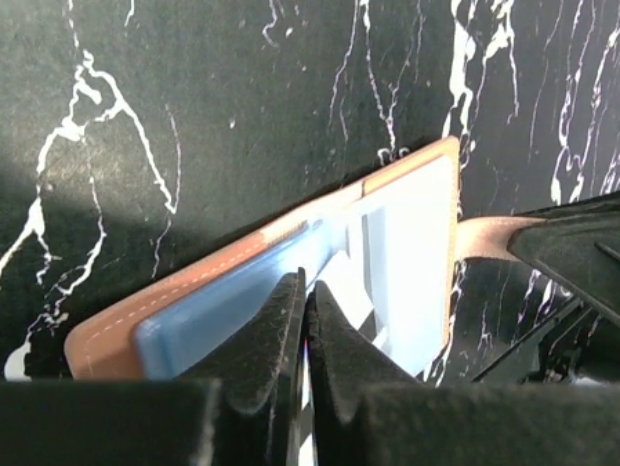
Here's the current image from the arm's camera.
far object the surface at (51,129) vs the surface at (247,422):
The surface at (51,129)
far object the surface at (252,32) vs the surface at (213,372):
The surface at (252,32)
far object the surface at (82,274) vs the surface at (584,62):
The surface at (584,62)
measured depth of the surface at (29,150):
0.103m
